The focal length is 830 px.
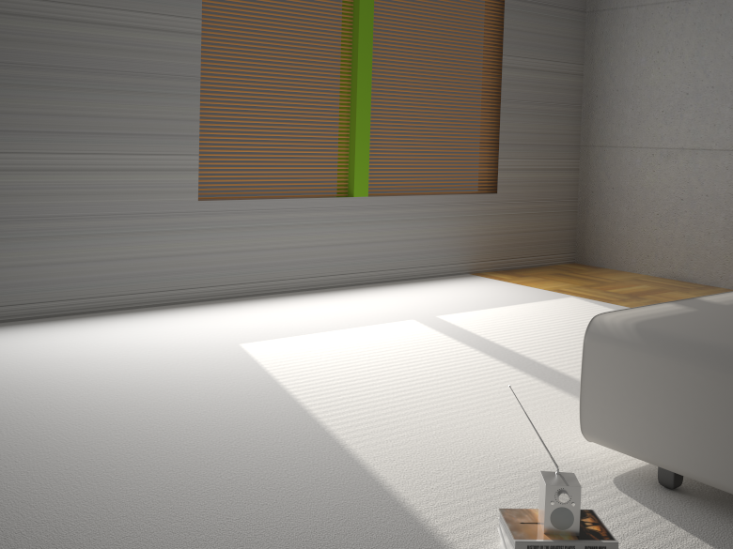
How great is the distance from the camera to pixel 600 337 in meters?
2.85

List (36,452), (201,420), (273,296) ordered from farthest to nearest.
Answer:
(273,296)
(201,420)
(36,452)

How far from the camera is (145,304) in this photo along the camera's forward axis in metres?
5.21

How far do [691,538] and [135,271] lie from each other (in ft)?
11.9

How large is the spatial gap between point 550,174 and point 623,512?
16.9ft

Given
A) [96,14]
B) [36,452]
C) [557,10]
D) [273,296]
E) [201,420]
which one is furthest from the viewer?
[557,10]

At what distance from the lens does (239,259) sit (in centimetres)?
558

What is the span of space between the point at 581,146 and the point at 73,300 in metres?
4.78

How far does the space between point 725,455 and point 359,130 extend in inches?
157

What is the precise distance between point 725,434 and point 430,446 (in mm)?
1003

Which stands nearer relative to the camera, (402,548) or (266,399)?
(402,548)

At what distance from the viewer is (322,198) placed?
19.5 ft

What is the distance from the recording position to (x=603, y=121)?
7412 millimetres

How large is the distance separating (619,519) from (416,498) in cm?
60

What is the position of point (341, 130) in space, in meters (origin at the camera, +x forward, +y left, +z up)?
(6.16, 0.19, 1.08)

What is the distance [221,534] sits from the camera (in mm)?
2369

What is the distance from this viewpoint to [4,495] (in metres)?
2.54

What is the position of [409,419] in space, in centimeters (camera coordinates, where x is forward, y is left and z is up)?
(337, -17, -56)

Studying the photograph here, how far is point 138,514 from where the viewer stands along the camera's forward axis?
2.46 meters

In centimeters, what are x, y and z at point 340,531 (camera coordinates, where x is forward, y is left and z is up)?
(242, 7, -71)

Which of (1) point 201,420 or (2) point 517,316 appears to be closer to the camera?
(1) point 201,420

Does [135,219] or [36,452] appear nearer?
[36,452]

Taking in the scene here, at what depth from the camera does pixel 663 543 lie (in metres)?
2.43
